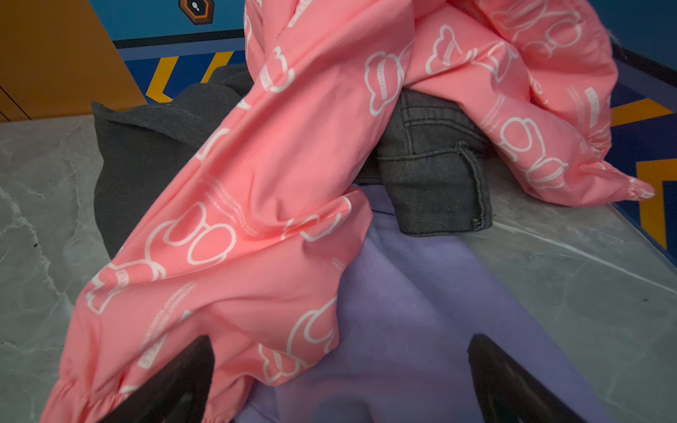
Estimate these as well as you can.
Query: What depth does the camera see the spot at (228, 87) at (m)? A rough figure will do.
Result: 0.19 m.
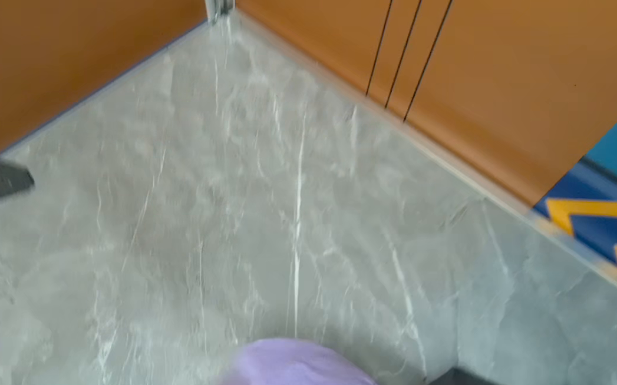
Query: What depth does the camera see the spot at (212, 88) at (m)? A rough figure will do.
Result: 0.64 m.
